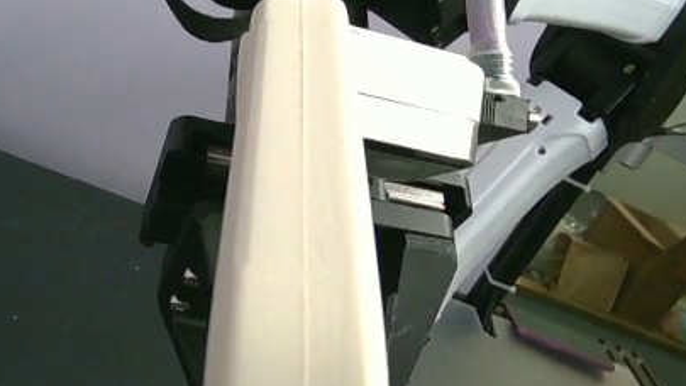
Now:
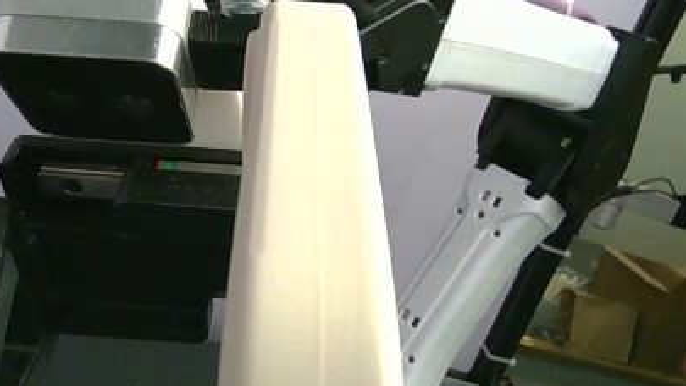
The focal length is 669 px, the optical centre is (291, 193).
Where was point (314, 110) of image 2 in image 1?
moved
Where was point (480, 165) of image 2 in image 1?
[533, 80]
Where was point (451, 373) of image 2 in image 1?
[455, 294]
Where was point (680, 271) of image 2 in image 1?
[678, 231]
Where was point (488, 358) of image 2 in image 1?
[490, 282]
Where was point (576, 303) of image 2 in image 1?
[570, 249]
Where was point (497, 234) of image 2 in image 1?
[541, 152]
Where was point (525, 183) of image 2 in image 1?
[579, 105]
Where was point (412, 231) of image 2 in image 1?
hidden
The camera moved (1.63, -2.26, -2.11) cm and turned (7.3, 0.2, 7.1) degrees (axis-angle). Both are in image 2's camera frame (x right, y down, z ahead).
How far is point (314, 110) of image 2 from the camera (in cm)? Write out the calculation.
In image 1: it moved, so can't triangulate
Depth ~ 8.3 cm
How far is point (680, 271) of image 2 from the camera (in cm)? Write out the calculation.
In image 1: (678, 231)
Lens distortion: small
Corrected for the turn = (678, 231) rotated by (-7.3, -0.2, -7.1) degrees = (686, 268)
Parallax in x = 686 - 680 = 6 px, too small to triangulate
Depth ~ 306.2 cm
